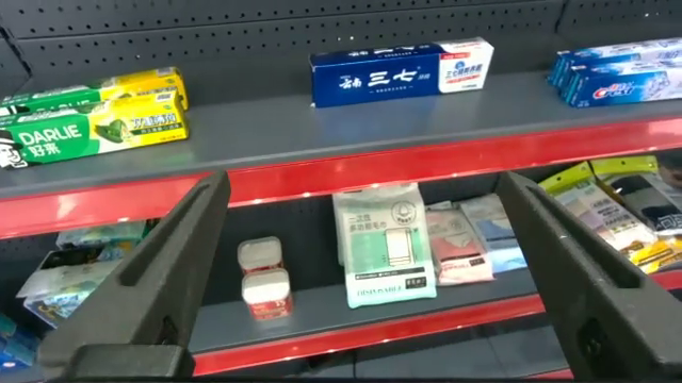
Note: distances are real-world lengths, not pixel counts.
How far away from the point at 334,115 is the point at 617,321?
37.6 cm

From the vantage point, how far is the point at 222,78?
1.681 ft

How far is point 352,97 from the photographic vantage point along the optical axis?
0.43m

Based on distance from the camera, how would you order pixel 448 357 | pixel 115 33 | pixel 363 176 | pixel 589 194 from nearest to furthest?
pixel 363 176, pixel 115 33, pixel 589 194, pixel 448 357

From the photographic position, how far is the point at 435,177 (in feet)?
1.25

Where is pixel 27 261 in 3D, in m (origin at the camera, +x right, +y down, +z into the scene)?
(-0.631, 0.125, 0.706)

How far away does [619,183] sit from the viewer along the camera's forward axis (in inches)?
31.89

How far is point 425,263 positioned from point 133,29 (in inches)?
24.85

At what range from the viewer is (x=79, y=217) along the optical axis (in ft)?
1.16

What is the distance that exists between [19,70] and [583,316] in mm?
741

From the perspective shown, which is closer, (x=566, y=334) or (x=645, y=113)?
(x=566, y=334)

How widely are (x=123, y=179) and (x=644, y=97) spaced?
593 mm

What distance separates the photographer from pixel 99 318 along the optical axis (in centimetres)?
7.2

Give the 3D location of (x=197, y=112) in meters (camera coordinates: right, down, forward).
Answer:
(-0.179, -0.108, 0.438)

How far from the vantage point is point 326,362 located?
0.96 m

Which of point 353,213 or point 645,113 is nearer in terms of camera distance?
point 645,113

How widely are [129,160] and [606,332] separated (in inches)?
16.18

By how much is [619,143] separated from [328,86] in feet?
1.13

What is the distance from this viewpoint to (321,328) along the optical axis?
664 millimetres

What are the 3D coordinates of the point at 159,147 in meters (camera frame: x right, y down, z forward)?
(-0.199, -0.056, 0.384)

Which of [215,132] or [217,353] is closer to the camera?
[215,132]

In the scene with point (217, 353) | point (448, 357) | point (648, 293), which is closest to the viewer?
point (648, 293)

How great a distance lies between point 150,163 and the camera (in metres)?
0.36
